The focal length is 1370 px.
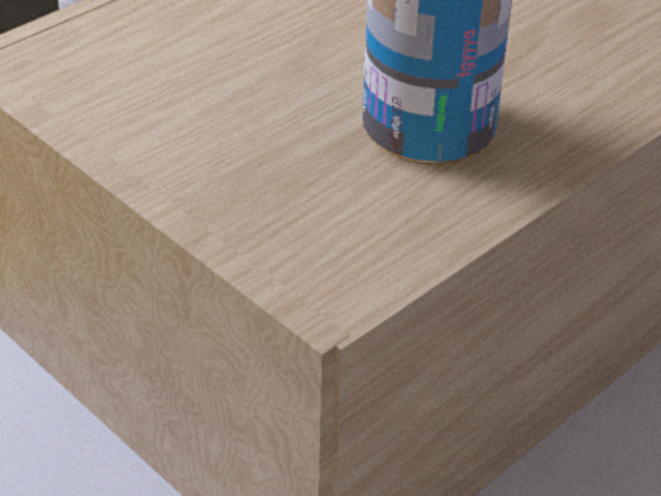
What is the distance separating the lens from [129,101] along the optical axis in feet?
2.525

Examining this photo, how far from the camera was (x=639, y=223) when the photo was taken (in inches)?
31.44

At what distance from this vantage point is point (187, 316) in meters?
0.707

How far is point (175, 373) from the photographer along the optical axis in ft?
2.462

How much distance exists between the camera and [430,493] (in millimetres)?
778

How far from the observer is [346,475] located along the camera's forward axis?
2.273 ft

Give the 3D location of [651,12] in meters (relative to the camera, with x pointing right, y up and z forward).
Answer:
(0.201, 0.147, 0.854)

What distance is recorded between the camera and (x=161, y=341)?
74.5cm

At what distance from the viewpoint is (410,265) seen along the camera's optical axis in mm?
671

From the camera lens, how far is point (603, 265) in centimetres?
79.2
